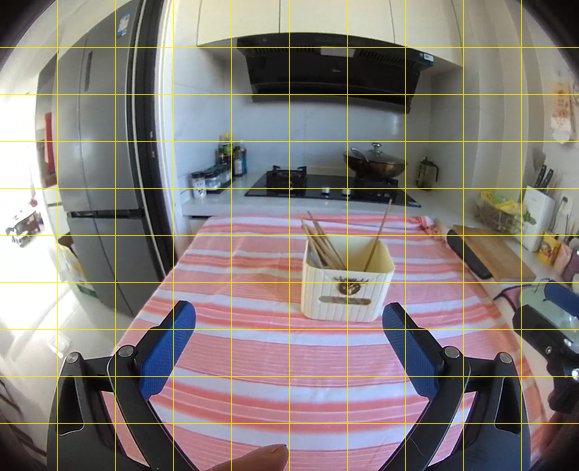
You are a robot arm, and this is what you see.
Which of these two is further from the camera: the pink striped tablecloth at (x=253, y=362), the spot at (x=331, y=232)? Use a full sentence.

In terms of distance to the camera, between the pink striped tablecloth at (x=253, y=362) and the spot at (x=331, y=232) the larger belongs to the spot at (x=331, y=232).

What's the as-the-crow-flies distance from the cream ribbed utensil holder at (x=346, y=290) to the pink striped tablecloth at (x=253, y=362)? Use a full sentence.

The vector from the cream ribbed utensil holder at (x=346, y=290) to the pink striped tablecloth at (x=253, y=362) has a length of 7.8 inches.

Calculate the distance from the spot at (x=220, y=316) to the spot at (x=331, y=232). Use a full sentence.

From the spot at (x=220, y=316) to the spot at (x=331, y=232) it is 17.5 inches.

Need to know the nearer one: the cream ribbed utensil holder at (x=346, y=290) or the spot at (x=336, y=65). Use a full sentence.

Between the spot at (x=336, y=65) and the cream ribbed utensil holder at (x=346, y=290), the nearer to the camera turns out to be the cream ribbed utensil holder at (x=346, y=290).

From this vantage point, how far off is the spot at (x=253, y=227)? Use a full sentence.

Along the camera's viewing axis, the spot at (x=253, y=227) is 29.6 inches out.

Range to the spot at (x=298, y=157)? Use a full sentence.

In camera coordinates, the spot at (x=298, y=157) has a depth of 49.4 inches.

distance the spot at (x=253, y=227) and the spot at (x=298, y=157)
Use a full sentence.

A string stretched from the spot at (x=253, y=227) to the spot at (x=298, y=157) would measure 27.2 inches.

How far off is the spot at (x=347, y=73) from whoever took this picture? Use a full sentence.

The spot at (x=347, y=73) lies at roughly 33.5 inches from the camera.

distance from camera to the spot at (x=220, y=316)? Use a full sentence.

The depth at the spot at (x=220, y=316) is 16.1 inches.

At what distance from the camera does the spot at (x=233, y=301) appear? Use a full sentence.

The camera is separated from the spot at (x=233, y=301) by 17.7 inches.

